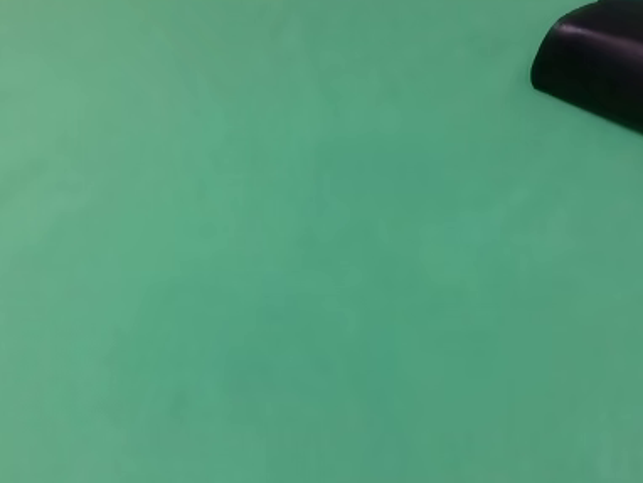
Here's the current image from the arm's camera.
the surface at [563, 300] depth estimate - 0.407 m
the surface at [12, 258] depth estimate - 0.417 m
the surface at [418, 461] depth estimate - 0.366 m
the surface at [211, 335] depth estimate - 0.397 m
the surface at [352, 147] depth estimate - 0.453 m
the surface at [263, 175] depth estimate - 0.444 m
